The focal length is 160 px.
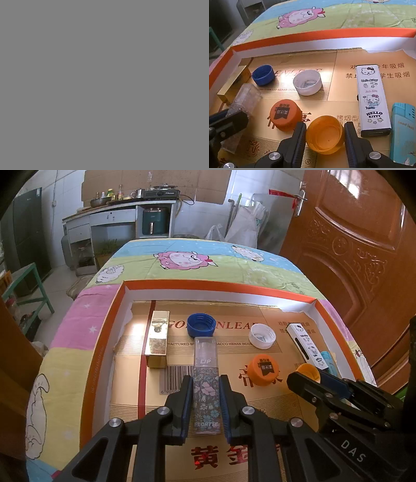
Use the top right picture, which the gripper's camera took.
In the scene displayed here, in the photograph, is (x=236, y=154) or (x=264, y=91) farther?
(x=264, y=91)

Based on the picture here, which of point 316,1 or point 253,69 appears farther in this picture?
point 316,1

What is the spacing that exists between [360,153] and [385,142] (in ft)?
0.155

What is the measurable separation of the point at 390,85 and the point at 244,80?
7.56 inches

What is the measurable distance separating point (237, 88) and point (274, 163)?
0.155 meters

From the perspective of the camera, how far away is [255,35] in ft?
1.111

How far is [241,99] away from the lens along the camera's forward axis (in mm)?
158

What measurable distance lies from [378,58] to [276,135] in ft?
0.478

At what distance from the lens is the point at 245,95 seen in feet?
0.525

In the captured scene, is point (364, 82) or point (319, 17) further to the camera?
point (319, 17)

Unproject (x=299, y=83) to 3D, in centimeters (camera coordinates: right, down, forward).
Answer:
(-1.5, -0.1, 16.8)

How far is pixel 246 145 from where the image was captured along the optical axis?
5.65 inches

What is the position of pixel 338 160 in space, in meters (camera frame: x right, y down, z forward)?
(0.020, 0.062, 0.113)

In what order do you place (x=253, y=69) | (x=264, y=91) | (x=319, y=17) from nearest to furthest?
(x=264, y=91)
(x=253, y=69)
(x=319, y=17)

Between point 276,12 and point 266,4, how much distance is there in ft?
4.907

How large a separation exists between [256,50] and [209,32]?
1.406 metres

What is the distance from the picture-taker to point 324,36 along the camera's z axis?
0.648 ft

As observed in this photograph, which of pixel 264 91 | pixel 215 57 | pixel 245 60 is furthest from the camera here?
pixel 215 57

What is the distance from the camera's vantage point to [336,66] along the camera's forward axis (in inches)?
7.27

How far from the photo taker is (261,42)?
0.751 ft

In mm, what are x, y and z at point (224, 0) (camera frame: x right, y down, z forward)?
(-1574, -1443, 2109)

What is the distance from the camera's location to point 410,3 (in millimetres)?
280

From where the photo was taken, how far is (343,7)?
320mm
